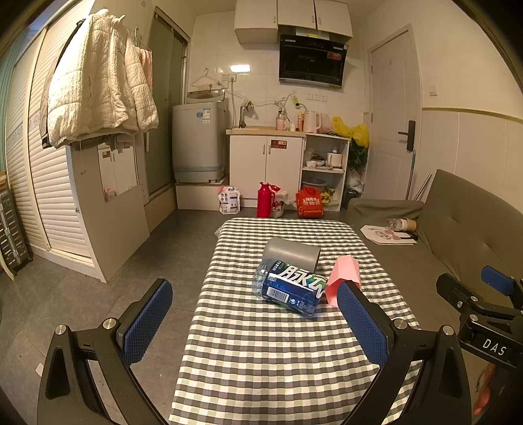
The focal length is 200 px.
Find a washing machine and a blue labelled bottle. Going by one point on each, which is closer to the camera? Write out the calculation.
Washing machine: pixel (198, 121), depth ≈ 162.4 cm
Blue labelled bottle: pixel (284, 283), depth ≈ 28.9 cm
Depths: 28.9 < 162.4
Answer: blue labelled bottle
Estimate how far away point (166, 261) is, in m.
1.21
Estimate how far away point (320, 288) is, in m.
0.27
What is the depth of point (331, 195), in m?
2.13
